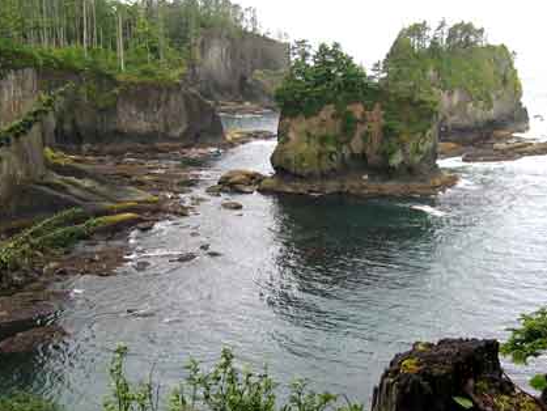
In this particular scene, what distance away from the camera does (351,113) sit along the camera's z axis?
193 ft

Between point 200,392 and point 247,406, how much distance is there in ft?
51.5

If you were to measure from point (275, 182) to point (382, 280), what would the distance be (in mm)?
23486

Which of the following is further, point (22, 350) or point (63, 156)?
point (63, 156)

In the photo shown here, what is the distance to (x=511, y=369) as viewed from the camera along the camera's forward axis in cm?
2357

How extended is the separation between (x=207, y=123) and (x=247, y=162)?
14.4 m

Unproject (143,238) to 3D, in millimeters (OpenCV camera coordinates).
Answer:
(-8068, 2103, 42024)

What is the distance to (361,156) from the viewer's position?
5833 centimetres

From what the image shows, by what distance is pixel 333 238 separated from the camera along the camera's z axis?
139 feet

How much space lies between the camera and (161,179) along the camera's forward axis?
57.5m

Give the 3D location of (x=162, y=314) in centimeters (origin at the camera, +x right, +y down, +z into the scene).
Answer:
(-499, 498, 3043)

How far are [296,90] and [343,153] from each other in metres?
7.47

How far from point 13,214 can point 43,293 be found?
11610 millimetres

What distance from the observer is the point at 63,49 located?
7300cm

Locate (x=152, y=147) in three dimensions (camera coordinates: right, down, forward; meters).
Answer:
(-13.20, -6.38, 74.22)

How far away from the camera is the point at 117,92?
72751 mm

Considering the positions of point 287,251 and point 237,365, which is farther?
point 287,251

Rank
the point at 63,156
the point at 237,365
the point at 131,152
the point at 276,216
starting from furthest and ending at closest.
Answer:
1. the point at 131,152
2. the point at 63,156
3. the point at 276,216
4. the point at 237,365

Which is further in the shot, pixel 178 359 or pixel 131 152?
pixel 131 152

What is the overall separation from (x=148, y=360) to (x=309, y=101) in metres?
38.3

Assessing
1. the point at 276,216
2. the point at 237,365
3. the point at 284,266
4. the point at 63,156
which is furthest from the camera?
the point at 63,156

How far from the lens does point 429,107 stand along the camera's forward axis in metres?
59.2

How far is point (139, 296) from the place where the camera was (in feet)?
107
